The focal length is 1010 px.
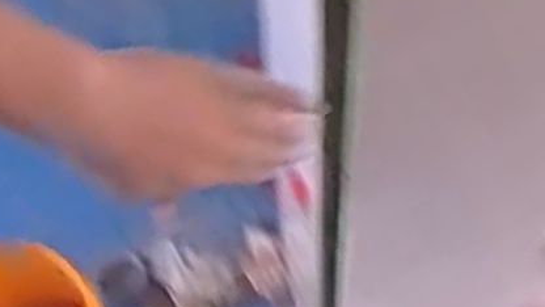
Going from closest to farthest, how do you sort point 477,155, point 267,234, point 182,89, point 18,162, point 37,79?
1. point 37,79
2. point 182,89
3. point 477,155
4. point 267,234
5. point 18,162

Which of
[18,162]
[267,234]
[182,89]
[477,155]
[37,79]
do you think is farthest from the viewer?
[18,162]

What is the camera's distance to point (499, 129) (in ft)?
3.76

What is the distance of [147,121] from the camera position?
54.3 centimetres

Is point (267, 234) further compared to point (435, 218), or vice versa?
point (267, 234)

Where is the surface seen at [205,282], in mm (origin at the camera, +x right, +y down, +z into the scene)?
(-98, 188, 1476)

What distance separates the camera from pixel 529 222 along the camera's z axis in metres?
1.18

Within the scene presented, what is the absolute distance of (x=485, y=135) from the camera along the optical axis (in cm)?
115.1

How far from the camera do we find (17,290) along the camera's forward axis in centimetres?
127.6

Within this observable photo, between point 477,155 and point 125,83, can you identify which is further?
point 477,155

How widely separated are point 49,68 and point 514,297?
3.030 feet

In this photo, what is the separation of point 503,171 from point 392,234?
15.0 cm

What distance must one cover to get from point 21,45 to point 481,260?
0.85 metres

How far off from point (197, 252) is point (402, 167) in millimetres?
424

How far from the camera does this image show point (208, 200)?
1.51 m

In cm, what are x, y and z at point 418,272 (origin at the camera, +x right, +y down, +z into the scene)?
(17.6, 14.3, 121.7)

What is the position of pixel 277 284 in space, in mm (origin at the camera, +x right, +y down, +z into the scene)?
(7, 190, 1469)

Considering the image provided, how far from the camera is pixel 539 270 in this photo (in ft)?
4.13

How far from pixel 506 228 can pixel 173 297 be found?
1.721ft

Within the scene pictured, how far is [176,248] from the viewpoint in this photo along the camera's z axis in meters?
1.50

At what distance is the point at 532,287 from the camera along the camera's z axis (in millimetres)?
1284

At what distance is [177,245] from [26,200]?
15.09 inches
